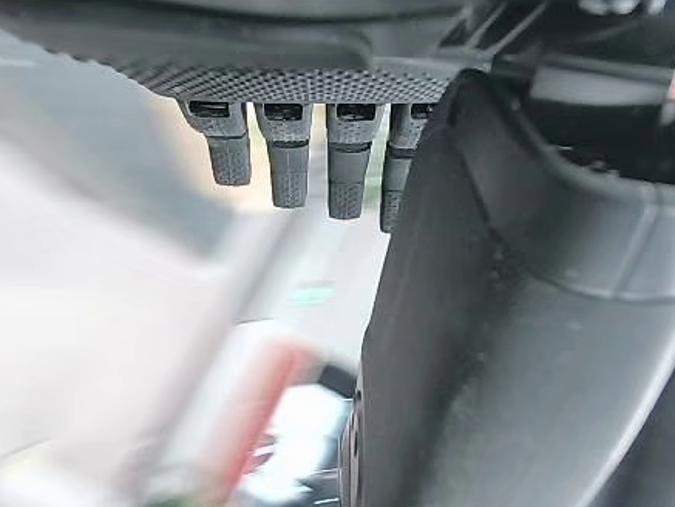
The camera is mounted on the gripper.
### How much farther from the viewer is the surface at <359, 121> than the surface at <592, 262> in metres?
0.074

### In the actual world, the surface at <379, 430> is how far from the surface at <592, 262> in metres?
0.045

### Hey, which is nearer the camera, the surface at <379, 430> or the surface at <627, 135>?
surface at <627, 135>

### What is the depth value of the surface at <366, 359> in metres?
0.086

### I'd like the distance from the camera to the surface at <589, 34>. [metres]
0.053

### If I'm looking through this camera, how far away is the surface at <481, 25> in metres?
0.054

